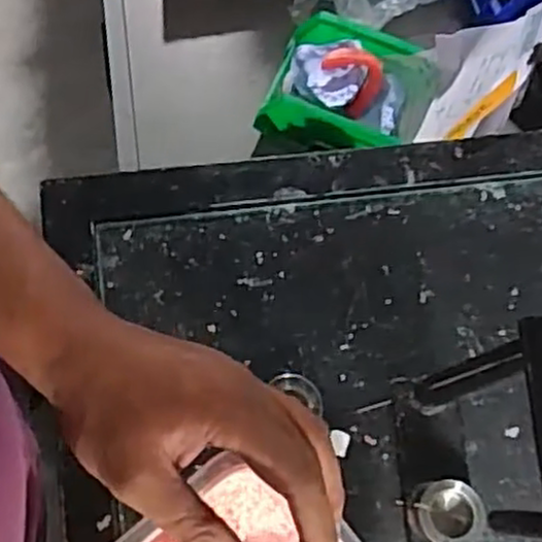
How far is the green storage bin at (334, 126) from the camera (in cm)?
68.7
